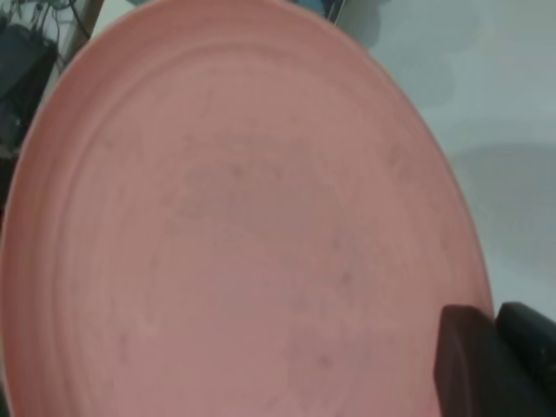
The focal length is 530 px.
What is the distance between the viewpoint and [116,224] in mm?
184

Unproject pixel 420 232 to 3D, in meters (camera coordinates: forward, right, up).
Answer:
(0.147, 0.041, -0.005)

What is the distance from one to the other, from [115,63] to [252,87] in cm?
4.7

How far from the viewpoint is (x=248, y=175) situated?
167 millimetres

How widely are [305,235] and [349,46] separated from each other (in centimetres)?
5.6

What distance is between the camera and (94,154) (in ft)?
0.608

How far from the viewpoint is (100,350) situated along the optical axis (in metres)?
0.186

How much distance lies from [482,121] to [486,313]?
24.7 cm

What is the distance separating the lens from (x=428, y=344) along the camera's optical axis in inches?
5.69

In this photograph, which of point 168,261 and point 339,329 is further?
point 168,261

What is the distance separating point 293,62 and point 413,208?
56 millimetres

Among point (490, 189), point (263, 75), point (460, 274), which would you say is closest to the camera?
point (460, 274)

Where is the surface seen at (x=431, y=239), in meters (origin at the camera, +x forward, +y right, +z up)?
(0.146, 0.043, -0.007)

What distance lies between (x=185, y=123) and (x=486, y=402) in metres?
0.124

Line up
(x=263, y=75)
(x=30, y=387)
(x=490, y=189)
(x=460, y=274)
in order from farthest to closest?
(x=490, y=189) → (x=30, y=387) → (x=263, y=75) → (x=460, y=274)

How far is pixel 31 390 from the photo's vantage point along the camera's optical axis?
7.25 inches

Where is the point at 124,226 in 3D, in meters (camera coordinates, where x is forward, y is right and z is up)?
(0.183, -0.051, -0.005)

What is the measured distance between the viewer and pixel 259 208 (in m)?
0.165

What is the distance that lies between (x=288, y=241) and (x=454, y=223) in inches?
1.91

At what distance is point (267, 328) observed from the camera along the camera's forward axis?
6.48 inches

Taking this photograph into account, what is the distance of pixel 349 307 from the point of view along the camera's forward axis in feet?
0.510

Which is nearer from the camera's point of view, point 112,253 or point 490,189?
point 112,253
